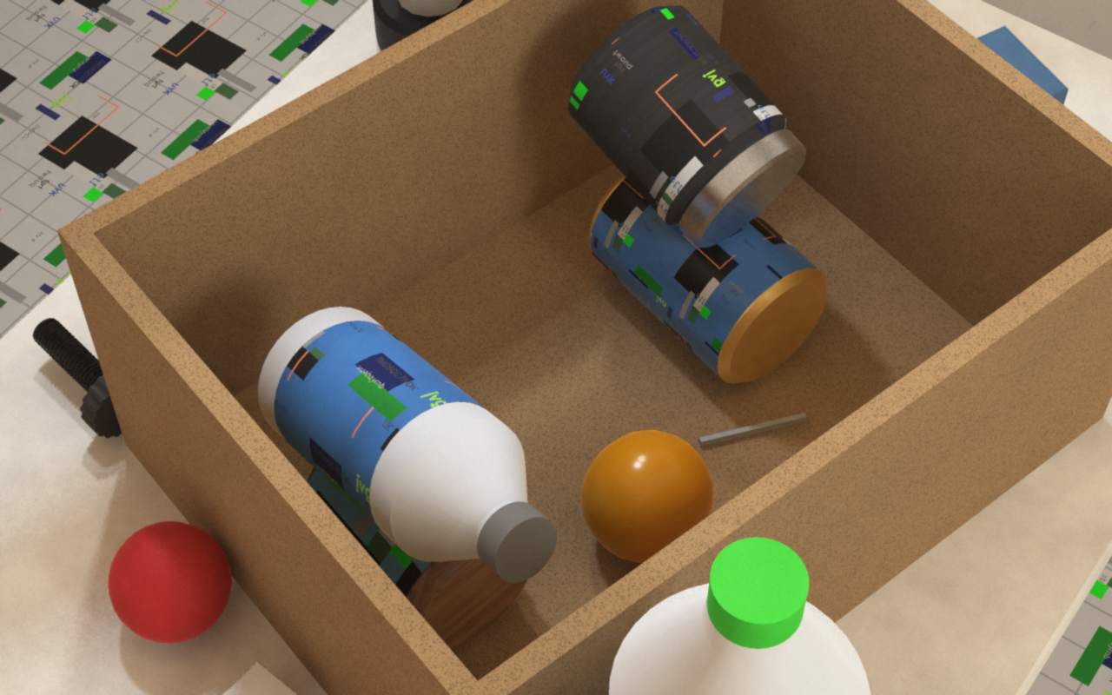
range to the ball at column 169, row 582 ... 34.9 in
the jar at column 685, row 124 depth (from camera) ... 36.1 in
the bottle at column 404, row 444 camera distance ... 31.3 in
the surface at column 609, row 165 range from camera ... 43.3 in
farther target (the surface at column 197, row 129, the surface at column 515, row 414) ... the surface at column 197, row 129
the surface at column 302, row 469 depth estimate ... 38.7 in
the surface at column 281, row 156 depth estimate ... 35.7 in
depth reading for the surface at column 665, row 215 ... 37.0 in
